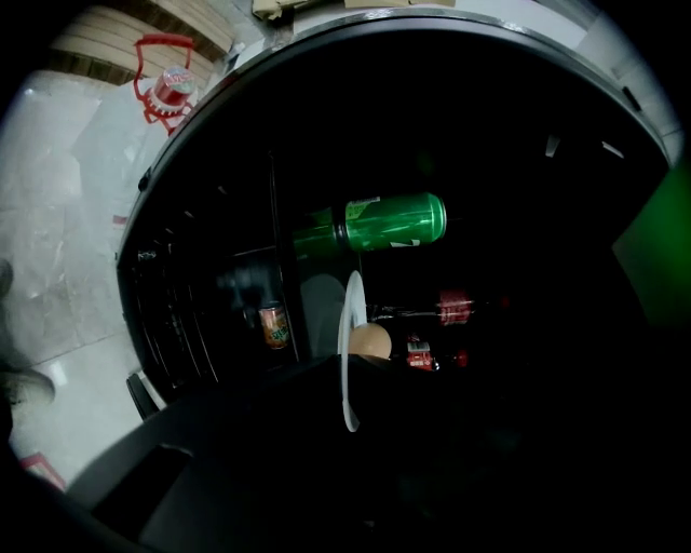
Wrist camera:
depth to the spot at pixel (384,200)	16.6 cm
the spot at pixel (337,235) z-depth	17.8 cm
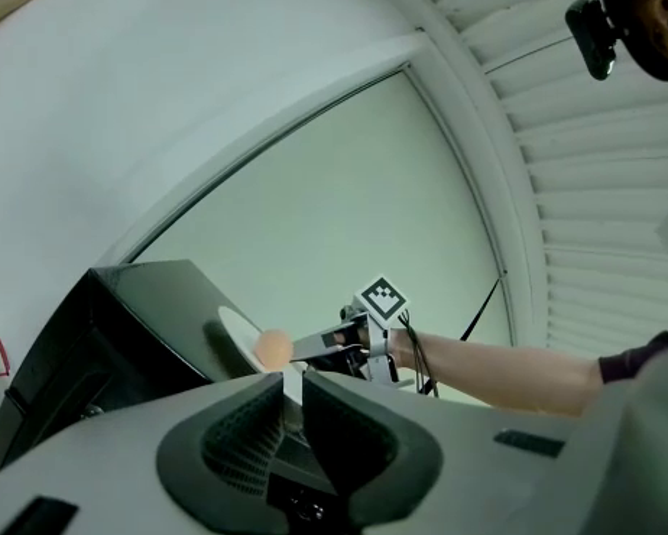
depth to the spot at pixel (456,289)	133.9 cm
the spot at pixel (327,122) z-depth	80.8 cm
